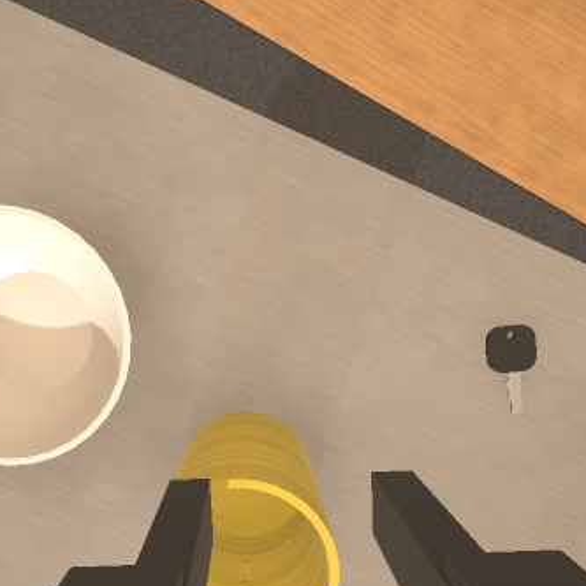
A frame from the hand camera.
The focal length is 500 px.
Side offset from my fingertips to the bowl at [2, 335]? It comes to 13.2cm left.
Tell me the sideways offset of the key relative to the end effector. Should be 10.9cm right.
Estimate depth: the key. Estimated at 23.6cm.
